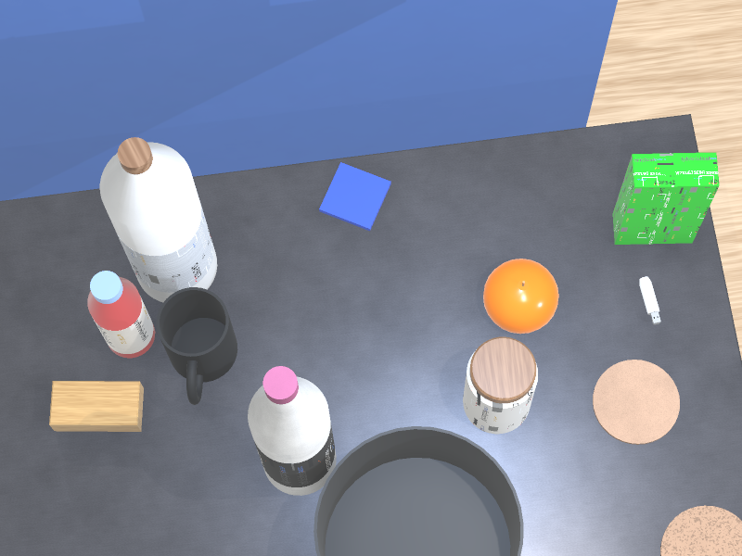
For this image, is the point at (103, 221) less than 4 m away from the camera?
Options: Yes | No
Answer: Yes
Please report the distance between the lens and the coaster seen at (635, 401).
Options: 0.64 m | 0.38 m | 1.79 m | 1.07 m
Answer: 1.79 m
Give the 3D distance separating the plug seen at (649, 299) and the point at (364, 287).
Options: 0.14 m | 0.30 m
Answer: 0.30 m
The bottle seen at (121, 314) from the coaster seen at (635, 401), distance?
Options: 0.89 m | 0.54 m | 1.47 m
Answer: 0.54 m
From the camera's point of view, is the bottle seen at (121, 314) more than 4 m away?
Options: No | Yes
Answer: No
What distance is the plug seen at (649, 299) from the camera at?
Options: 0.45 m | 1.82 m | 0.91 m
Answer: 1.82 m
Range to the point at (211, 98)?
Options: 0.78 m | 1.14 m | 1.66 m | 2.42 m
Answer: 2.42 m
